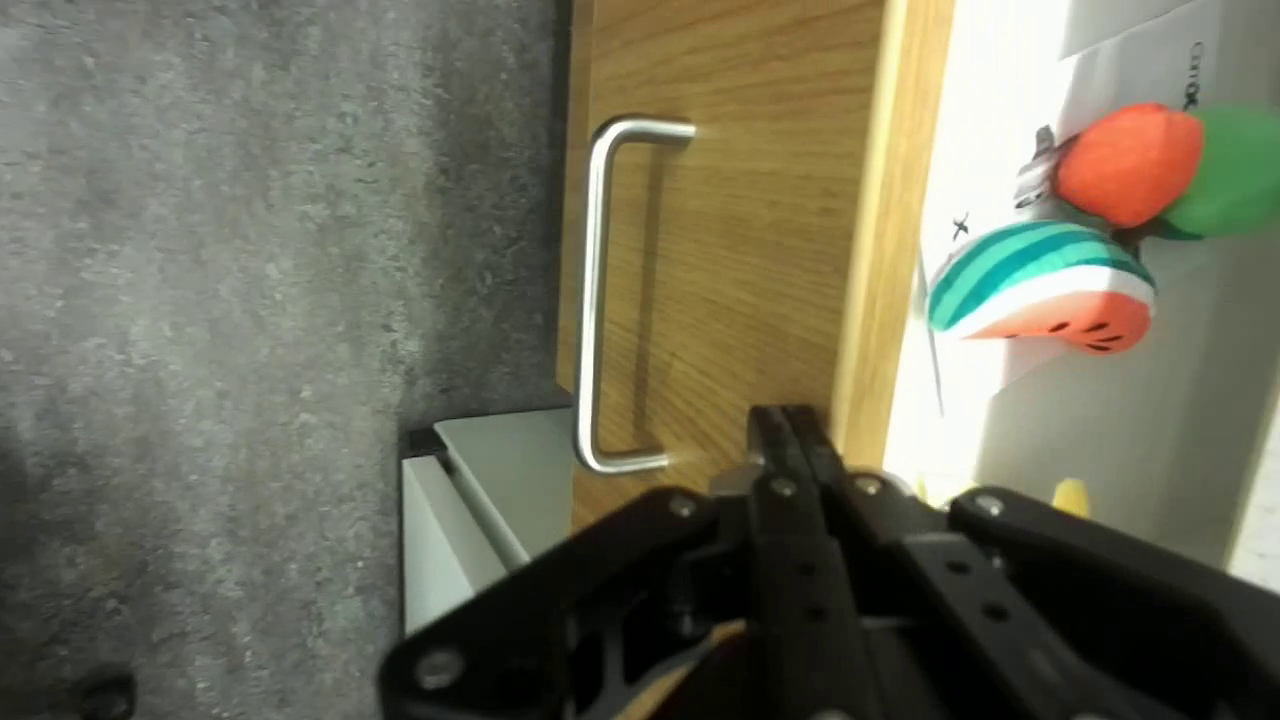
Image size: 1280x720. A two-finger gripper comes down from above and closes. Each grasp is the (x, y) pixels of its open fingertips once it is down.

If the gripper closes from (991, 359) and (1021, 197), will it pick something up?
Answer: Yes

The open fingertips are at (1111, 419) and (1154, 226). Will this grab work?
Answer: No

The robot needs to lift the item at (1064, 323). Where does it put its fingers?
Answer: [[1009, 365], [1040, 192]]

